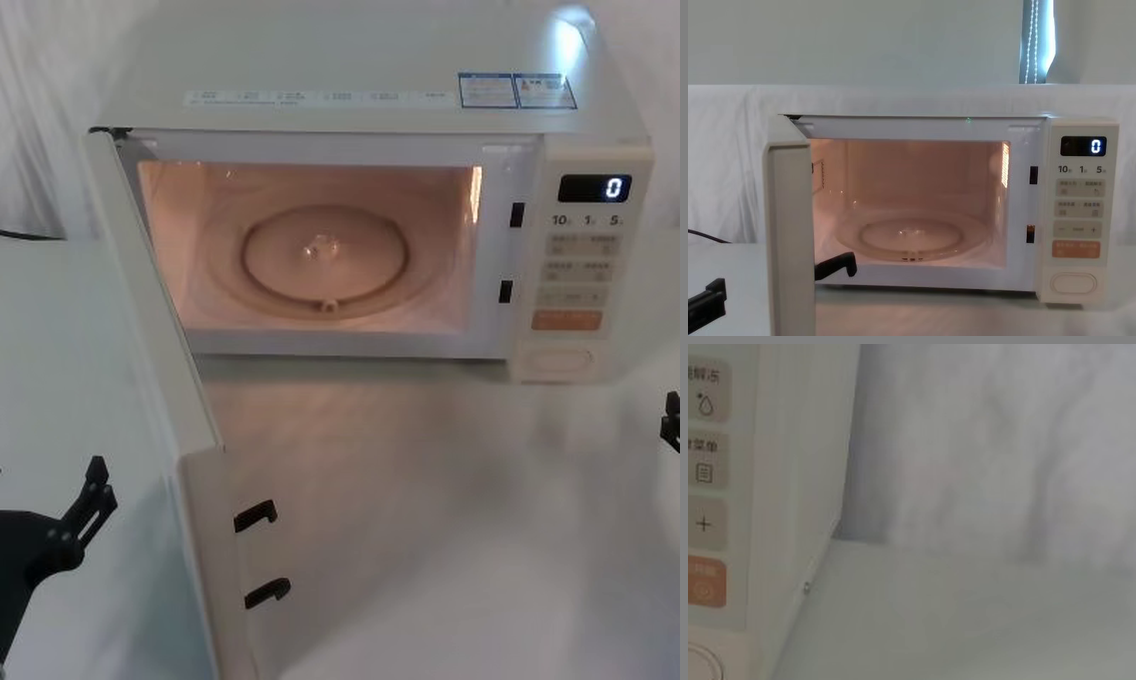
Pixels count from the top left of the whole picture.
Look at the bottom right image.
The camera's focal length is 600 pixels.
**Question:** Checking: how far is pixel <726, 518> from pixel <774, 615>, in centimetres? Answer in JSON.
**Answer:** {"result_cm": 7.5}

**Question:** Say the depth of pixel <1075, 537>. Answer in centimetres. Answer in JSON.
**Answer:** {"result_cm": 61.8}

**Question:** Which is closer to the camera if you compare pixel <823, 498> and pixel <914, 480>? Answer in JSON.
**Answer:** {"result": "pixel <823, 498>"}

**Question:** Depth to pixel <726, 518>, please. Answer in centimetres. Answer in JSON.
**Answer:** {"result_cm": 23.4}

